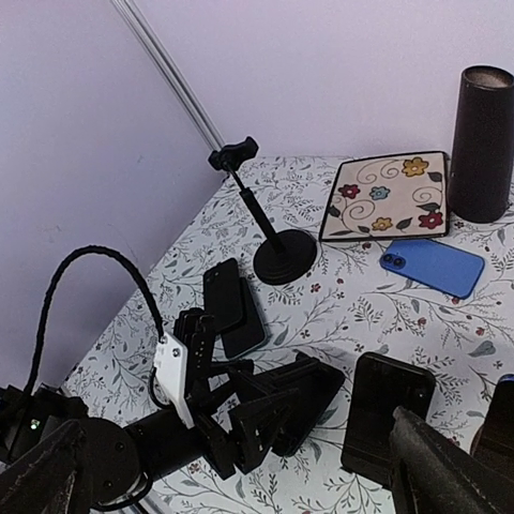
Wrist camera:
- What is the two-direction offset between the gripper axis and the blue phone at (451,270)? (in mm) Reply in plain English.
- The gripper should go 290mm to the right and 114mm down.
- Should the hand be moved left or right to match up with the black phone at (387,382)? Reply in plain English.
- Right, no doubt.
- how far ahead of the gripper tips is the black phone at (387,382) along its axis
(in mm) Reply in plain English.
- Approx. 136mm.
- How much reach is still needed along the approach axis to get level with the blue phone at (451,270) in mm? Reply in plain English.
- That'd be 316mm.
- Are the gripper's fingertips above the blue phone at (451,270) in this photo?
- No.
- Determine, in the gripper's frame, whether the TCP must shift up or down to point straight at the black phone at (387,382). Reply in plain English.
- The gripper should go down.
